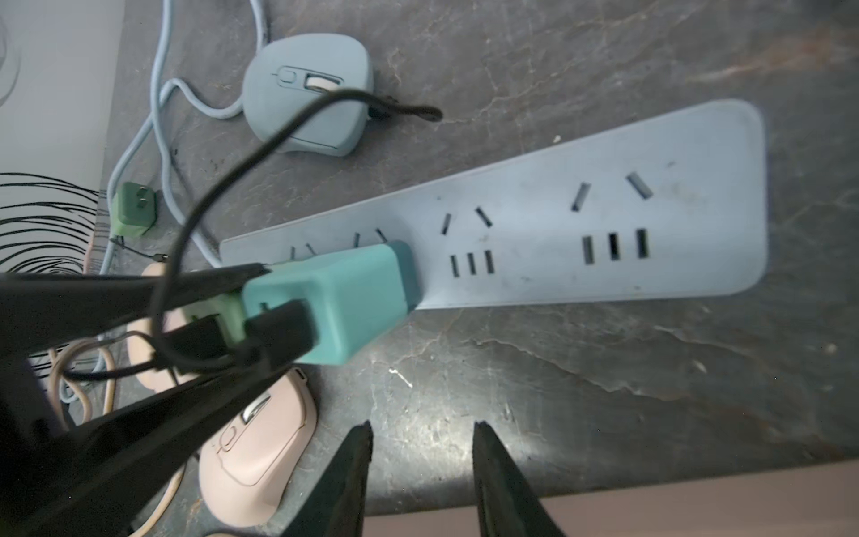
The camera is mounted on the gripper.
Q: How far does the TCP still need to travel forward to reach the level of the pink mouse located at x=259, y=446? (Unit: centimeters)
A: Approximately 4.1 cm.
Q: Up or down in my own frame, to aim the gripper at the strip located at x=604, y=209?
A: In the end effector's frame, pointing straight at the strip located at x=604, y=209 requires the gripper to move up.
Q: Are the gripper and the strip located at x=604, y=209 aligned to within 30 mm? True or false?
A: False.
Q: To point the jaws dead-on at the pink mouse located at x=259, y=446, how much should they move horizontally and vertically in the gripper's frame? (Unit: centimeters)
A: To line the gripper up with the pink mouse located at x=259, y=446 in its own frame, it should move 8.7 cm to the left and 6.5 cm down.
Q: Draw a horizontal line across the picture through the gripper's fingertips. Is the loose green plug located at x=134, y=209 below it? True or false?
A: False.
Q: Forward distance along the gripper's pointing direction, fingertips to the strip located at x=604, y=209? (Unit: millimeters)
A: That'd be 17 mm.
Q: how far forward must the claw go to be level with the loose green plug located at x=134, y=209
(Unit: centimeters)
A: 24.0 cm more.
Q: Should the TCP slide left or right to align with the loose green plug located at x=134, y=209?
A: Left, no doubt.
